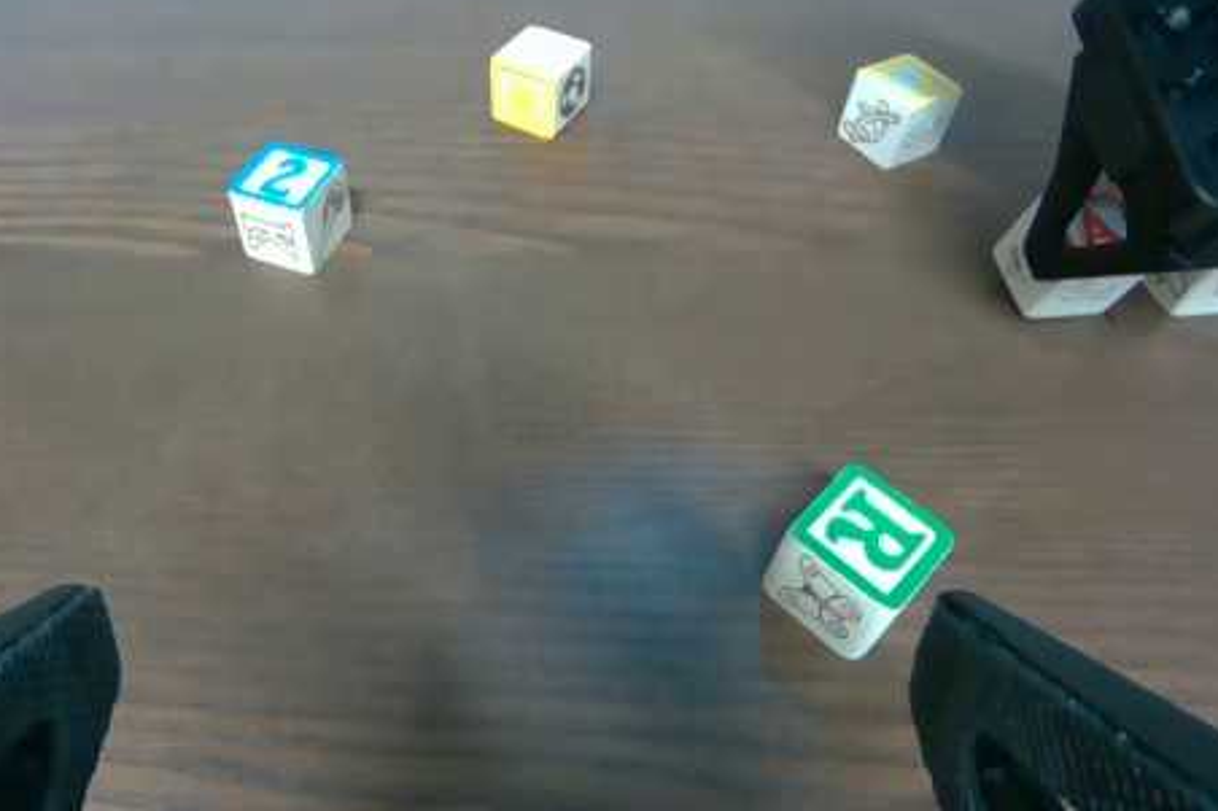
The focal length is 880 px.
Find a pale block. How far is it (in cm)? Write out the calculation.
Location: (289, 189)
Edge pixels: (230, 196), (352, 219)
Span in the image = √((352 − 230)² + (219 − 196)²) = 124 px
True span ≈ 4.3 cm
Depth = focal length × true span ÷ span in the image = 880 × 4.3 ÷ 124 = 30.5 cm
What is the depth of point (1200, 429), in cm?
26.6
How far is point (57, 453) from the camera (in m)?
0.256
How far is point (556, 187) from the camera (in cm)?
33.9
